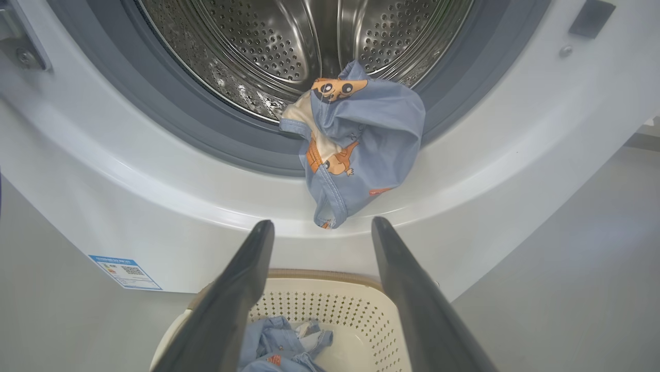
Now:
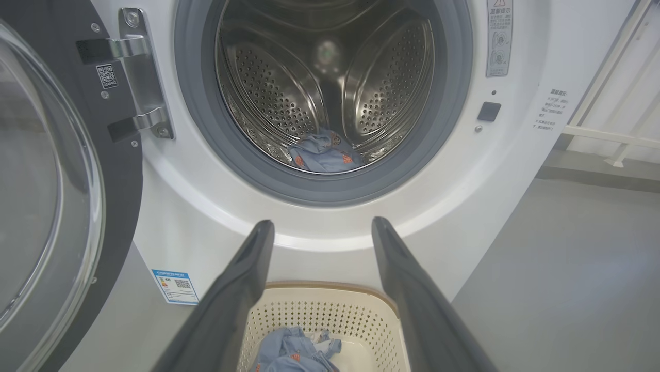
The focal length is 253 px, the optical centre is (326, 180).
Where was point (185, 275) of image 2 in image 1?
[132, 261]
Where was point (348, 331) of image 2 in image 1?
[341, 321]
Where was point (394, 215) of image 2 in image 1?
[411, 188]
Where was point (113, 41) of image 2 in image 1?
out of view
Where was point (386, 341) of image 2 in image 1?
[387, 338]
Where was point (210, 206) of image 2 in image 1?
[136, 177]
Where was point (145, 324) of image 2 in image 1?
[100, 311]
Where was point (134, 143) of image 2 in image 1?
out of view
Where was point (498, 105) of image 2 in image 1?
[610, 7]
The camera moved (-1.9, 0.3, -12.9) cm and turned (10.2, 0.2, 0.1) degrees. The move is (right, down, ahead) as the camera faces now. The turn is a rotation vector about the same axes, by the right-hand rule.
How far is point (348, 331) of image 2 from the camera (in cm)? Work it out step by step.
Same point in image 1: (341, 321)
Lens distortion: small
Without the rotation = (341, 321) rotated by (-10.2, -0.2, -0.1) degrees = (342, 387)
Parallax in y = 387 - 331 = 56 px
Pixels from centre = 387 - 180 = 207 px
Depth = (focal length * move down - pixels from centre * move ahead) / parallax = (253 * 0.3 - 207 * (-12.9)) / 56 = (75.9 - (-2670.3)) / 56 = 2746.2 / 56 = 49.0 cm
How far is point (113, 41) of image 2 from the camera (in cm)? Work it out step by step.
Same point in image 1: out of view, so can't triangulate
Depth by eye: about 22.6 cm
